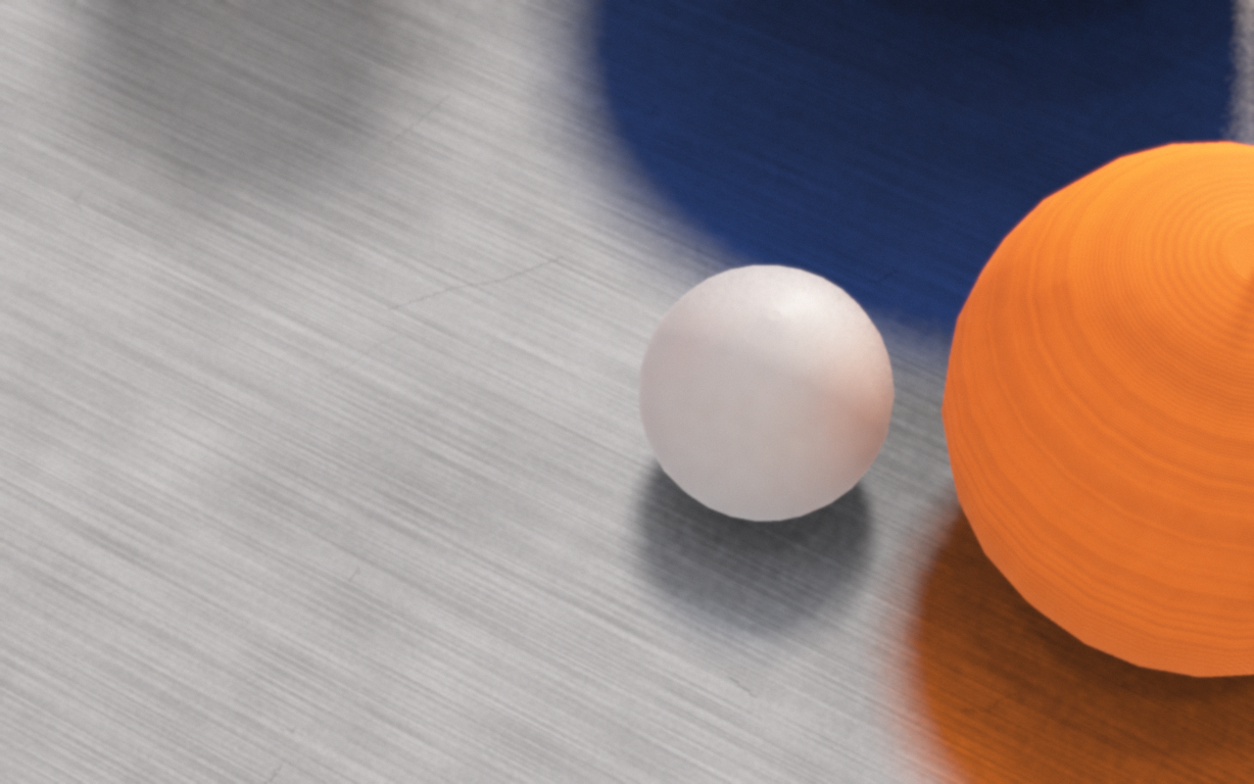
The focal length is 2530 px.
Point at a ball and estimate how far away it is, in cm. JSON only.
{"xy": [765, 392], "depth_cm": 37.5}
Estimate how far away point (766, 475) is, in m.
0.38
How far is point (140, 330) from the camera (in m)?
0.42
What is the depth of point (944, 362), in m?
0.42
